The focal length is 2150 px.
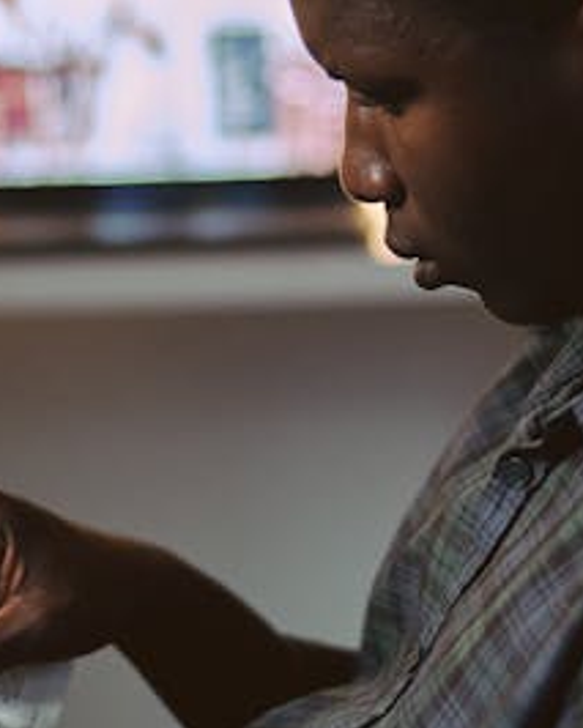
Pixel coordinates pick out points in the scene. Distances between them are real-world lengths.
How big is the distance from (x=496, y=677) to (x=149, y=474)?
1.27 metres

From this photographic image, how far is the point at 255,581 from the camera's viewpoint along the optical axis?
7.19 feet

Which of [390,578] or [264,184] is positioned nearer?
[390,578]

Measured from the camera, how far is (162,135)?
1929 millimetres

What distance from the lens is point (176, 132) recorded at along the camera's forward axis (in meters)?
1.93

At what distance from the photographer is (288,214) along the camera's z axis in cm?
191

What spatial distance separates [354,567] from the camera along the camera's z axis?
2198 mm

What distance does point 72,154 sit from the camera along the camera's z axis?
6.31ft

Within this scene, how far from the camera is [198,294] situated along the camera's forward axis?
1.77m

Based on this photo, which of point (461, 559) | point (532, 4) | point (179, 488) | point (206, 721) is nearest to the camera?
point (532, 4)

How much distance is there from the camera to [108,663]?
221cm

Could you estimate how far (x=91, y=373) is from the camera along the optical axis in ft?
7.02

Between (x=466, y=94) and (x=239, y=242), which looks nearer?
(x=466, y=94)

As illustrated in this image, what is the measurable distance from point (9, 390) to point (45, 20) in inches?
15.6

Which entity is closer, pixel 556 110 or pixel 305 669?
pixel 556 110

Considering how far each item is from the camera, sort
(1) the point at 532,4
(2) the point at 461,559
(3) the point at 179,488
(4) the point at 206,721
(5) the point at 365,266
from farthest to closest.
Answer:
(3) the point at 179,488 → (5) the point at 365,266 → (4) the point at 206,721 → (2) the point at 461,559 → (1) the point at 532,4

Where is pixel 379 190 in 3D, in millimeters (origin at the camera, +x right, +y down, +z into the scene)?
(38, -76, 948)

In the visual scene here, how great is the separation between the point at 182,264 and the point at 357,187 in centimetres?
83

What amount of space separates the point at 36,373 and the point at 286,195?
36 centimetres

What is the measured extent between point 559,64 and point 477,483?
0.32 m

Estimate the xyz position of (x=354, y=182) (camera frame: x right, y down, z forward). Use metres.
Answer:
(0.03, -0.08, 0.96)

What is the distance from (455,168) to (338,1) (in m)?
0.08

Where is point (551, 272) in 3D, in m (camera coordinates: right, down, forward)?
(0.11, -0.04, 0.91)
